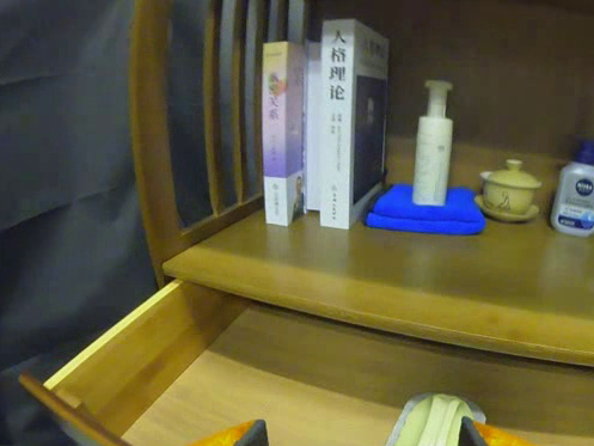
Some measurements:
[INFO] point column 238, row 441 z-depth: 11.3 cm
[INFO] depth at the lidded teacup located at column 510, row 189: 41.6 cm
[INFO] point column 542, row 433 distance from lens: 23.7 cm
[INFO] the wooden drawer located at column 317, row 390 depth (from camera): 33.6 cm
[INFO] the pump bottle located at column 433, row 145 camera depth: 44.1 cm
